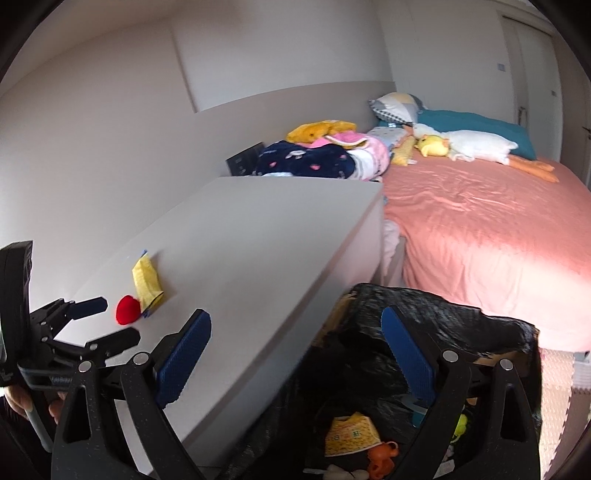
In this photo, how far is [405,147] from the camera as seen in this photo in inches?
45.96

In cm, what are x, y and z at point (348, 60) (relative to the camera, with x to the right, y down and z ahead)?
(34.4, -126.2, 110.0)

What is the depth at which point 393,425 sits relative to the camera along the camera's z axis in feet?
0.944

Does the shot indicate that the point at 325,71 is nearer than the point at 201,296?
No

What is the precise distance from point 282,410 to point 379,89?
2.277 metres

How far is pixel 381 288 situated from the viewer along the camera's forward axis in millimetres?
308

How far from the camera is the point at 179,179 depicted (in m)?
0.550

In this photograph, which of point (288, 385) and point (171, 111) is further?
point (171, 111)

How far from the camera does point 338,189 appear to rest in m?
0.389

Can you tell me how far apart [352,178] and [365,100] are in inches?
47.48

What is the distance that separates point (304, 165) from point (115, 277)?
0.531 meters

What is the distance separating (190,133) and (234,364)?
0.608m

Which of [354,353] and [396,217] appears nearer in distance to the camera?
[354,353]

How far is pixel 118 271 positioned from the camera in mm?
367

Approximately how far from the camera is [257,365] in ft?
0.615

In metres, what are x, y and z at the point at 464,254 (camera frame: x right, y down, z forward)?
(0.557, 0.018, 0.605)

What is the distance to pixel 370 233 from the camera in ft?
1.183

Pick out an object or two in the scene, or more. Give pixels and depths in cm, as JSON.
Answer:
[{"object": "black-lined trash bin", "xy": [436, 325], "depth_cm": 26.6}]
